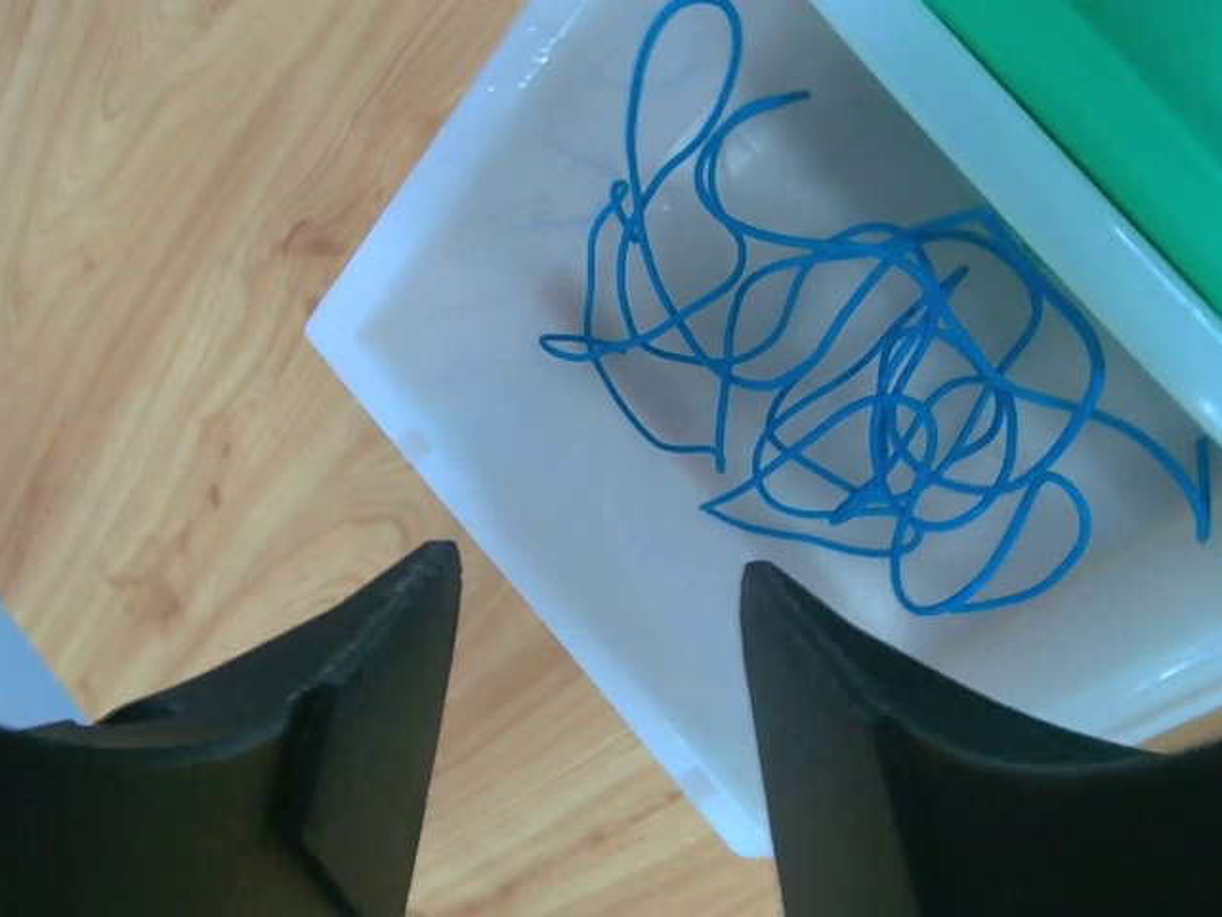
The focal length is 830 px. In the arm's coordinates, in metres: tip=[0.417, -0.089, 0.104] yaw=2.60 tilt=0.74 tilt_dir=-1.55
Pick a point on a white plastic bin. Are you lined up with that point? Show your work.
White plastic bin: pixel (1180, 621)
Going straight down, the gripper lands at: (738, 467)
Gap right in the picture ≈ 0.097 m
Gap up in the picture ≈ -0.010 m
Picture right, in the arm's axes = (cos(yaw), sin(yaw)) = (cos(2.60), sin(2.60)) = (-0.857, 0.516)
Picture up, in the arm's axes = (-sin(yaw), cos(yaw)) = (-0.516, -0.857)
Move = gap right × picture right + gap up × picture up = 0.097 × (-0.857, 0.516) + (-0.010) × (-0.516, -0.857) = (-0.078, 0.059) m
Goal = tip + move = (0.417, -0.089) + (-0.078, 0.059) = (0.339, -0.030) m
Distance to move = √((-0.078)² + 0.059²) = 0.098 m
Lined up (within 0.02 m)? 0.098 ≥ 0.02, so no
